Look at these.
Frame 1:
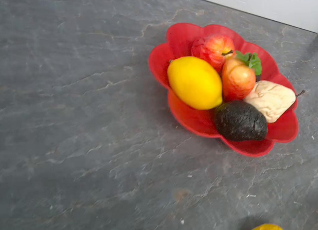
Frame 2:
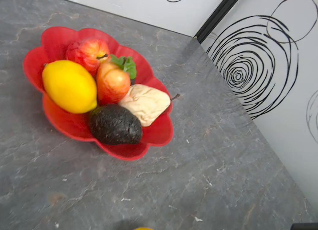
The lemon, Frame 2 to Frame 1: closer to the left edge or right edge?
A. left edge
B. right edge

B

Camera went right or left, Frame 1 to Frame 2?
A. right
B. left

A

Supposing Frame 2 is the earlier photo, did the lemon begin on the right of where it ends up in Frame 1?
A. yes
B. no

B

